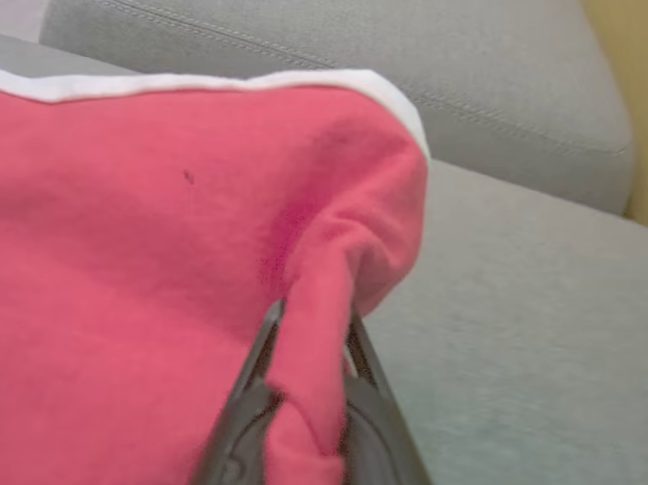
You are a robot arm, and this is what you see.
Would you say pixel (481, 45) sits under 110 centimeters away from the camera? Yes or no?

yes

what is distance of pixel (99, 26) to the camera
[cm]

44.6 centimeters

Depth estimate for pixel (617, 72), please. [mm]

614 millimeters

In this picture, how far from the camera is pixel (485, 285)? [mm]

220 millimeters

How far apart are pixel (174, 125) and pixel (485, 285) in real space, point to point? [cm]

15.0 centimeters

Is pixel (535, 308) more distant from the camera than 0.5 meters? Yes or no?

no

